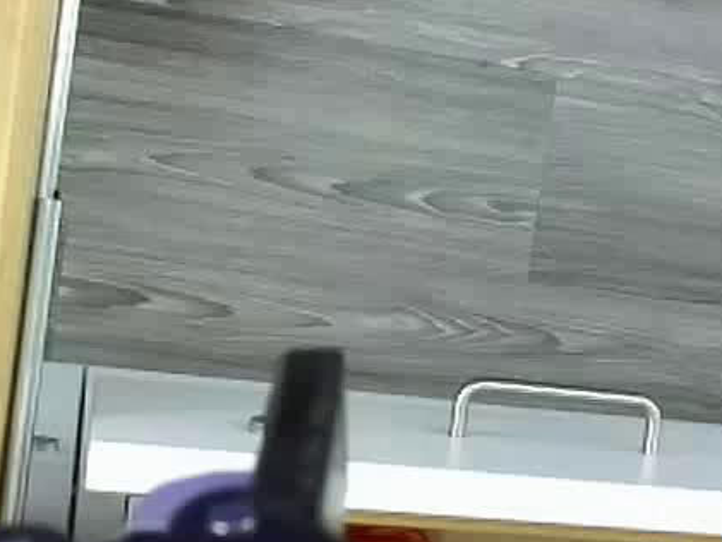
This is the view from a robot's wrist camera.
The scene depth at the spot at pixel 264,165 is 1.34 metres.
Measured in 3D, the distance from the spot at pixel 264,165 to the spot at pixel 520,273 is 0.31 metres.
The vector from the spot at pixel 481,6 to the spot at pixel 571,76 has a length of 0.13 metres.
Comparing the spot at pixel 91,410 with the spot at pixel 489,88, the nearer to the camera is the spot at pixel 91,410.
The estimated distance from the spot at pixel 489,88 to the spot at pixel 91,410 is 0.92 metres.
The scene depth at the spot at pixel 571,76 is 1.41 metres.
